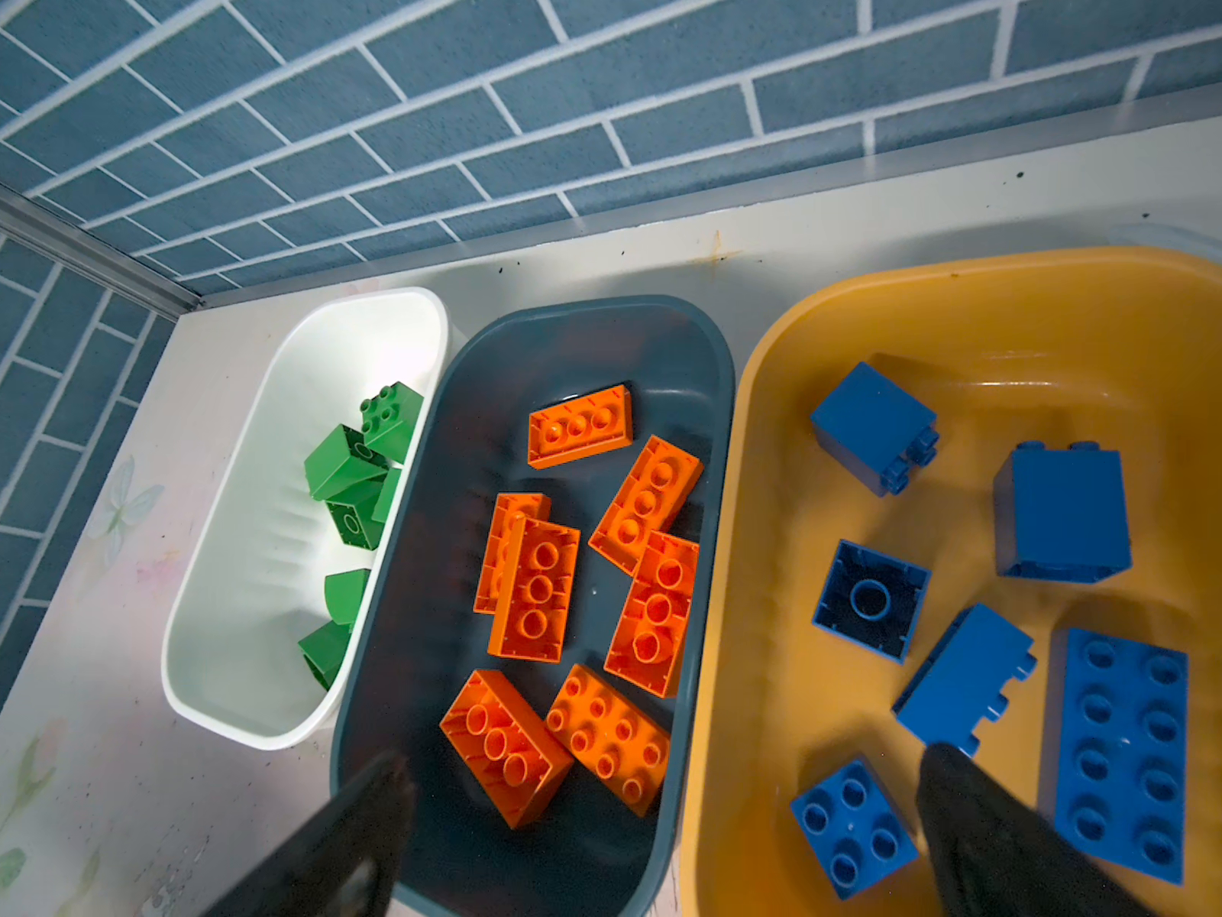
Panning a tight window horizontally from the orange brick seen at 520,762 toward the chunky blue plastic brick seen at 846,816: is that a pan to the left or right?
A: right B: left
A
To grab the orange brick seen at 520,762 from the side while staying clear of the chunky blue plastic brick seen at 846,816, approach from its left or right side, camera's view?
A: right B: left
B
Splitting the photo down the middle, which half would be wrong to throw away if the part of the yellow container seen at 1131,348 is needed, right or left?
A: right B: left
A
